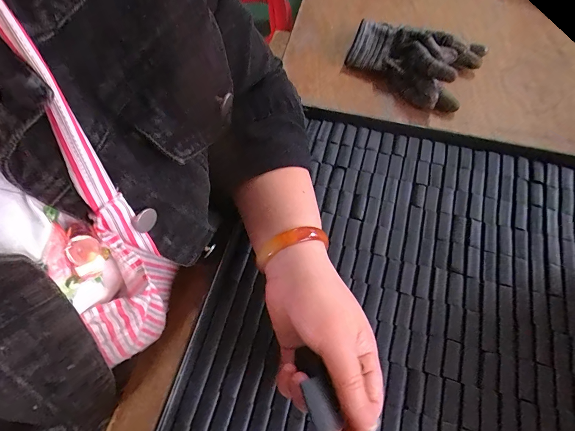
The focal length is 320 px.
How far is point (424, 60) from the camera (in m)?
0.404
